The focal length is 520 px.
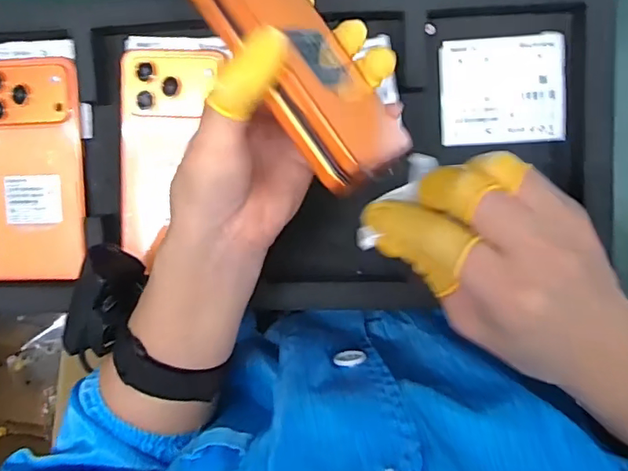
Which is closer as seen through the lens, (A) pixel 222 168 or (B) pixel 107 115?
(A) pixel 222 168

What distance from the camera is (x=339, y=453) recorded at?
24.3 cm

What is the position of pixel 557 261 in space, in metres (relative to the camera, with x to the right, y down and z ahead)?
(0.096, 0.010, 0.206)

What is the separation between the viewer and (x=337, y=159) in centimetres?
22.1

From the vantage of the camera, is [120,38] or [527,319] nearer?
[527,319]

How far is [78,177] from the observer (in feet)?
1.22

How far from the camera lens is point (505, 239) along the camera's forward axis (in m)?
0.20

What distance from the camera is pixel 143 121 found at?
1.182 ft

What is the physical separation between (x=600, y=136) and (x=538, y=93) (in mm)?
50

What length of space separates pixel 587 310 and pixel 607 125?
182 millimetres

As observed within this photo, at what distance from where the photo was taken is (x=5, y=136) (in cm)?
36.7

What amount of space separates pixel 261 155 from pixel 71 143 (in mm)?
190

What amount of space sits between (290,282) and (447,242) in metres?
0.15

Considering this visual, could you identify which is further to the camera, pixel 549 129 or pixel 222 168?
pixel 549 129

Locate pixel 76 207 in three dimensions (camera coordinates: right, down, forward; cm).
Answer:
(-17.3, -2.1, 37.3)

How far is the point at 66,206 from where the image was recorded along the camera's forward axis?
37.2 centimetres

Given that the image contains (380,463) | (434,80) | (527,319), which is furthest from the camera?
(434,80)

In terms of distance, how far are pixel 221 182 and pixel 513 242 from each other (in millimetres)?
131

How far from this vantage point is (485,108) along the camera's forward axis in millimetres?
362

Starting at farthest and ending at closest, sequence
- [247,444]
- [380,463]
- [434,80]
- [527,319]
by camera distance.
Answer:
[434,80] > [247,444] > [380,463] > [527,319]

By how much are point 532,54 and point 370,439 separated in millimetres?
279

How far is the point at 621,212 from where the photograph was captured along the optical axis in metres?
0.40

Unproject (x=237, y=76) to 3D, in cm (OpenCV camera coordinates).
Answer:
(-3.2, -6.7, 21.2)
